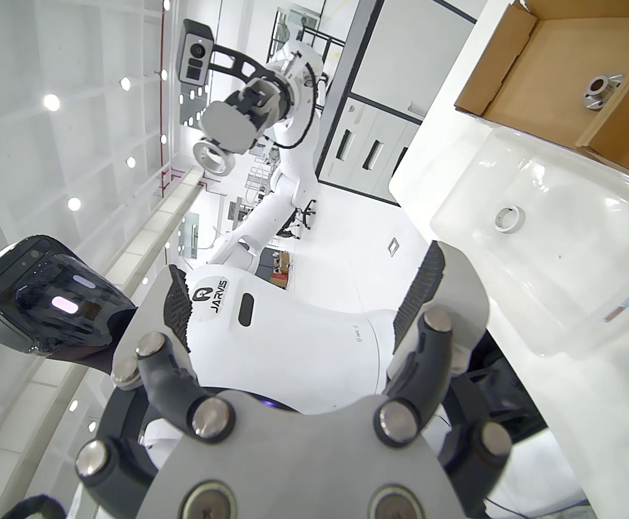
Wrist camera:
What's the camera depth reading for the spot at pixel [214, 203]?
The camera is 5.62 m from the spot at pixel [214, 203].
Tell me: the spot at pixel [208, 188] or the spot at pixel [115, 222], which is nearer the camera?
Closer: the spot at pixel [115, 222]
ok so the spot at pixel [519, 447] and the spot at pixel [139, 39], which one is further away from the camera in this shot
Looks like the spot at pixel [139, 39].
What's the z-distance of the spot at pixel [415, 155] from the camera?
Close to 0.78 m.
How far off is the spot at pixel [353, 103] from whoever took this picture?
Somewhere near 0.88 m.
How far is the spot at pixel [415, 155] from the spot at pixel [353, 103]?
It's about 0.32 m.
